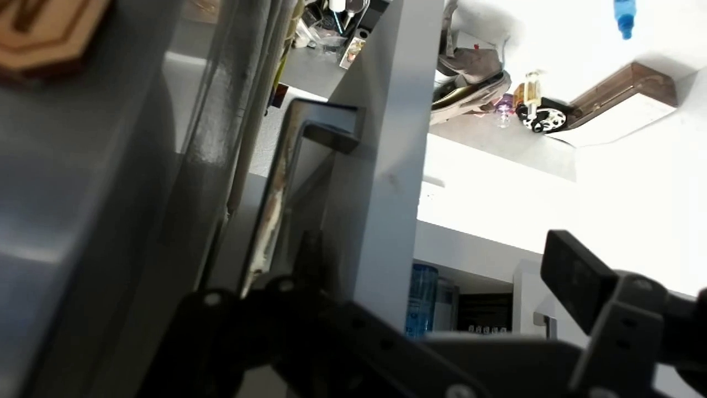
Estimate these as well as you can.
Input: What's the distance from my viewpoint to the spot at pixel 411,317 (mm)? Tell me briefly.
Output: Somewhere near 560 mm.
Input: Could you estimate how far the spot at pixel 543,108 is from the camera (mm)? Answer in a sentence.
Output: It's about 1023 mm away.
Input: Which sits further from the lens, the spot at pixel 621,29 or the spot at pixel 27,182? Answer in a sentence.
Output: The spot at pixel 621,29 is farther.
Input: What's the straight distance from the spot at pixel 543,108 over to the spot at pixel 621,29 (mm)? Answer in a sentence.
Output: I get 364 mm.
